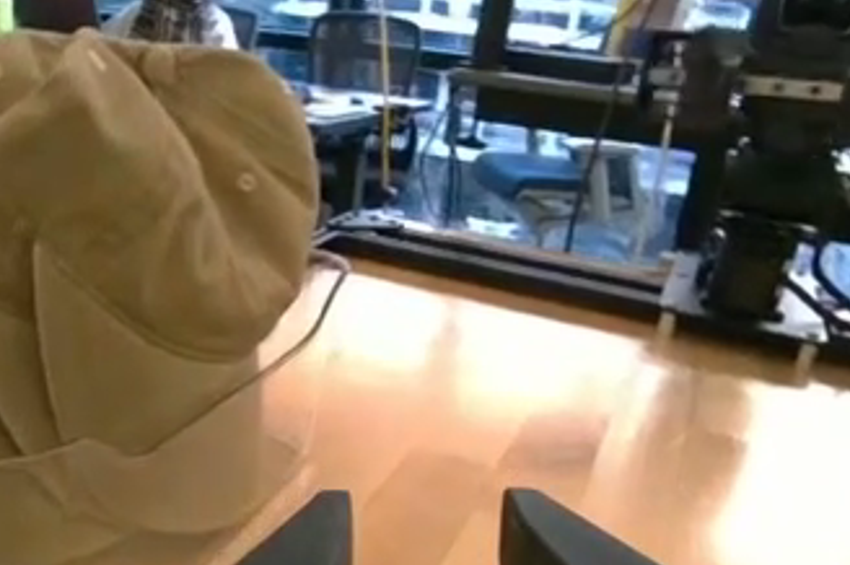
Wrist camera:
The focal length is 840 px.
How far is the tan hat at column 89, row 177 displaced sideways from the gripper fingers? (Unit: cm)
Left: 9.3 centimetres
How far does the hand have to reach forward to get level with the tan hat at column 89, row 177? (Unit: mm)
~198 millimetres
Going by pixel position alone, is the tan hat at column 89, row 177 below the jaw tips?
No
